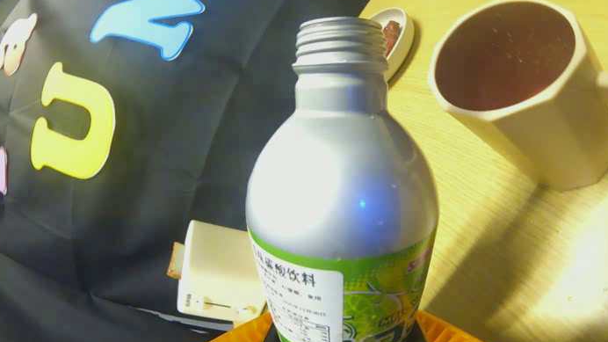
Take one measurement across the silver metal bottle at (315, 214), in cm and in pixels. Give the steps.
True span ≈ 5.6 cm
Opposite edges: (250, 231), (434, 184)
Apparent span = √((434 - 250)² + (231 - 184)²) = 190 px
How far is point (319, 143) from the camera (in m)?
0.072
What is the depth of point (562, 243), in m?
0.109
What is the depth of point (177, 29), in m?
0.452
